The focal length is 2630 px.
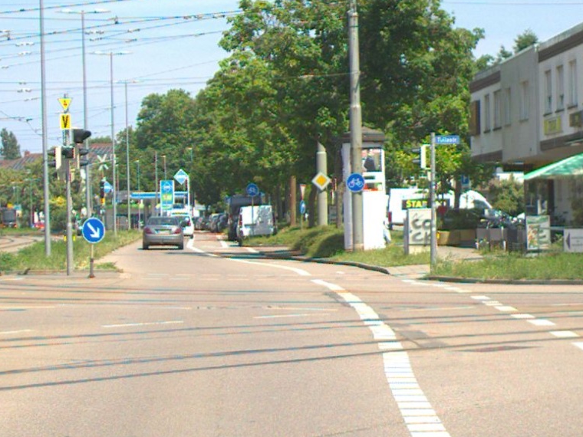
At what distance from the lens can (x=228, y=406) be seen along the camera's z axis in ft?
66.4

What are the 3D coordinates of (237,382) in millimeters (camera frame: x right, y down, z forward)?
(-478, 1436, 23233)

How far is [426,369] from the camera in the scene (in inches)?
967

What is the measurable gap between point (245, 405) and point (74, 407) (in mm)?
1340

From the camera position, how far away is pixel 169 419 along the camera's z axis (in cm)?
1895

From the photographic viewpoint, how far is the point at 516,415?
63.2 feet

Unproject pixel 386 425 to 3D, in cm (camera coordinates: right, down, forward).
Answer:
(67, 146, 1865)

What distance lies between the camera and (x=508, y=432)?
1800 cm

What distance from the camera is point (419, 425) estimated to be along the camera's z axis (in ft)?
60.9

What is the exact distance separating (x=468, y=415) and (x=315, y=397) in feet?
7.87

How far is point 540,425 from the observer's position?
1843cm

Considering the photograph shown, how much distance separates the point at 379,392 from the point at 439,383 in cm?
128

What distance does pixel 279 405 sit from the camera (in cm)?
2048

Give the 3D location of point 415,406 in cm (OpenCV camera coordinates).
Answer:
(96, 145, 2029)

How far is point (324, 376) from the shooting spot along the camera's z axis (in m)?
23.7
